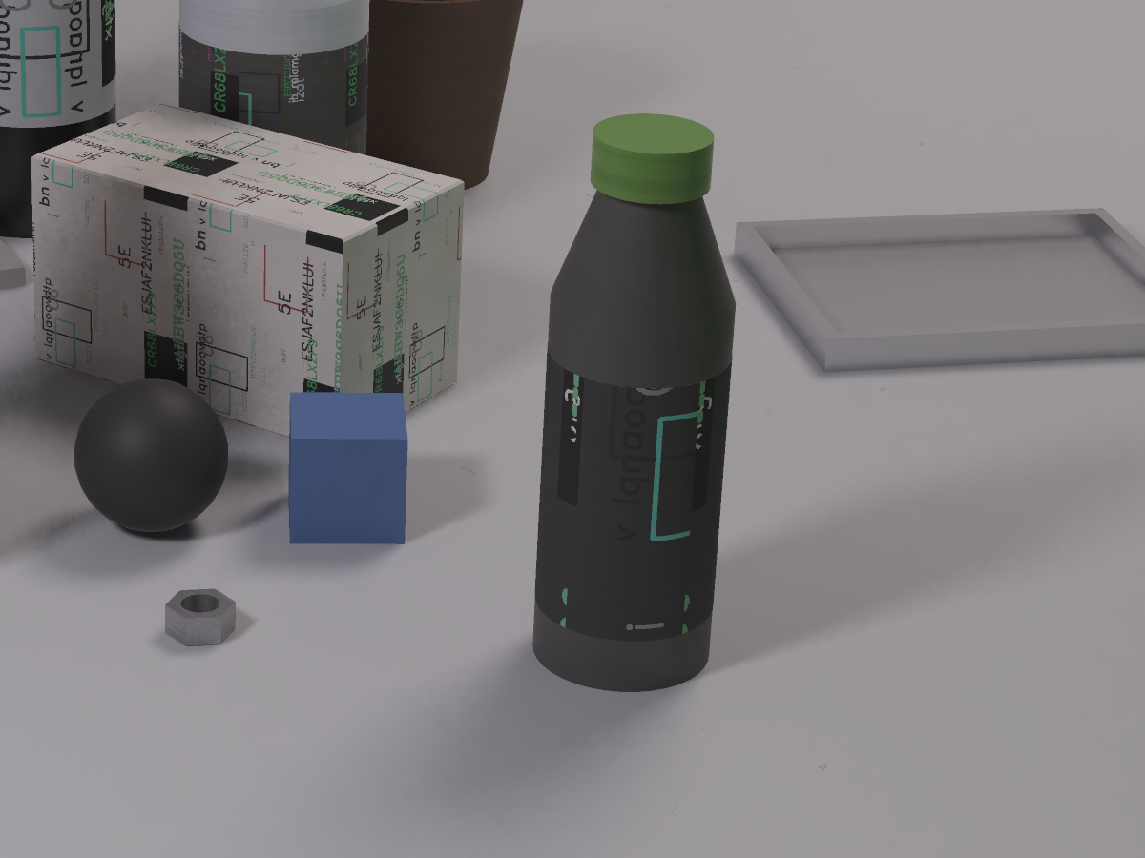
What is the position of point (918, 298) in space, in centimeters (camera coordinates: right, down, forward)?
(11.6, -4.4, 108.6)

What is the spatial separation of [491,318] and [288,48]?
0.11 metres

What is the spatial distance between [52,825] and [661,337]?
18.8cm

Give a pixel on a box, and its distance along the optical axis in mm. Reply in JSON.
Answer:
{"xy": [244, 264], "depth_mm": 953}

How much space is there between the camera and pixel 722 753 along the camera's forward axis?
0.81 metres

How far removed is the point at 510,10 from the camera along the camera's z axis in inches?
44.96

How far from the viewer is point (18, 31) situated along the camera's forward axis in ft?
3.52

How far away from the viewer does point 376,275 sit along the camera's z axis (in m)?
0.95

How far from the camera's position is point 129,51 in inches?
50.97

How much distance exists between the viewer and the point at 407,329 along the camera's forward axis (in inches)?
38.40

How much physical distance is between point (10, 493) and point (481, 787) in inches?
8.11

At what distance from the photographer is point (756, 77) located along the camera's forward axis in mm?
1305

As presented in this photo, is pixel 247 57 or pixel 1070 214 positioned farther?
pixel 1070 214

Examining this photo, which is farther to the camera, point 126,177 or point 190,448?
point 126,177

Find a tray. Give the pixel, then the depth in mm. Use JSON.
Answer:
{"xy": [952, 287], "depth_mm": 1097}

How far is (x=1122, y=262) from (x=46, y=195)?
0.38 m

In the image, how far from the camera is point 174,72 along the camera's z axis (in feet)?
4.18

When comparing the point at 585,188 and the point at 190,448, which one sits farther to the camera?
the point at 585,188

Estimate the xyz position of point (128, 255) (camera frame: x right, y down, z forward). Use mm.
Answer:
(-134, -53, 976)
